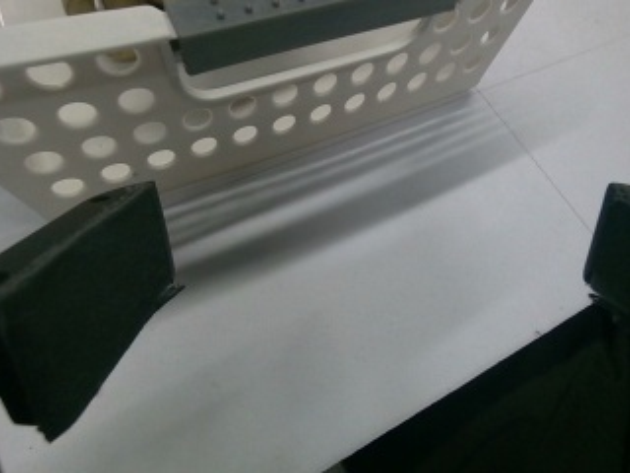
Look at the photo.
Operator: Need depth of pixel (375, 140) from the camera.
Robot: Pixel (375, 140) sits about 7.3 inches away.
Operator: Give the depth of the basket wall at (225, 119) relative to the camera.
Robot: 5.5 inches, roughly.
Operator: How far off is pixel (597, 154) from whoever took this picture?
Robot: Around 7.6 inches.
Operator: Looking at this photo, what's the depth of the grey handle at (314, 24)?
Robot: Close to 4.0 inches.
Operator: What's the depth of pixel (585, 121) in this frame?
Robot: Looks like 7.9 inches.
Operator: Need depth of pixel (441, 166) from the camera.
Robot: Estimated at 7.2 inches.
Operator: Kindly provide the distance between the basket wall at (225, 119) and pixel (597, 154).
Robot: 6.7 inches or so.
Operator: Okay, pixel (225, 361) versus pixel (550, 54): which one's closer to the camera?
Robot: pixel (225, 361)
